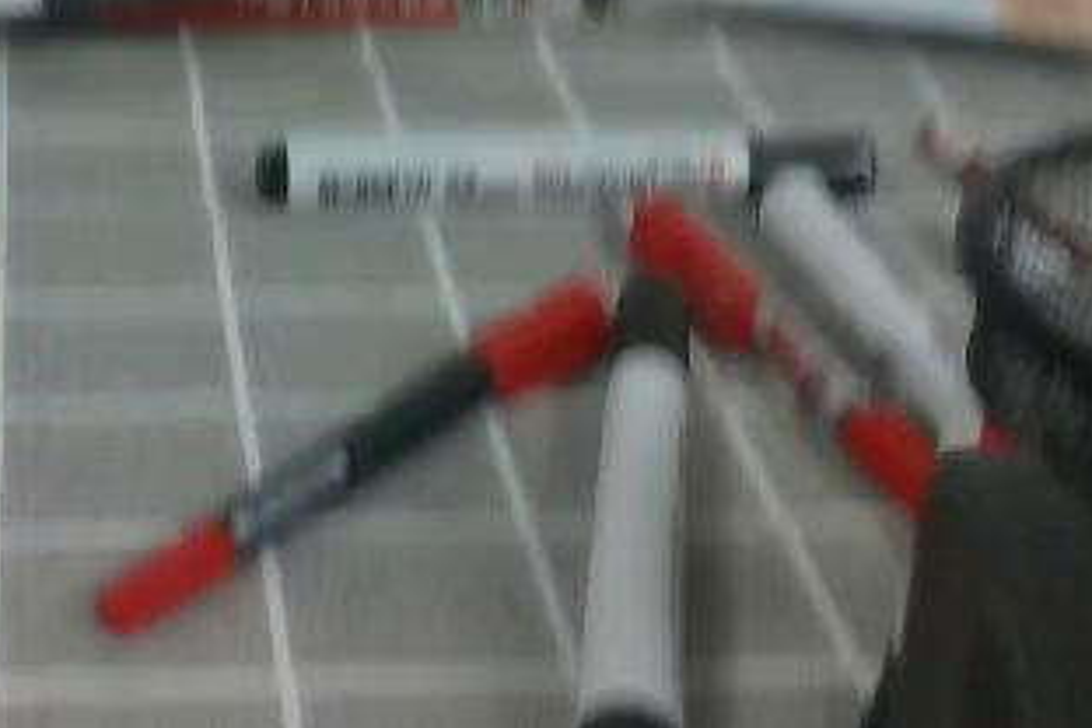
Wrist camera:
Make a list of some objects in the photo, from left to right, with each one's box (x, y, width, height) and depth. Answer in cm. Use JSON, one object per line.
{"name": "red marker", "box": [94, 276, 515, 358], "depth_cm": 42.7}
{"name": "white marker", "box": [256, 126, 622, 84], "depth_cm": 47.6}
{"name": "red marker", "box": [630, 196, 304, 318], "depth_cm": 40.0}
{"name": "white marker", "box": [756, 168, 228, 276], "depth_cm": 47.0}

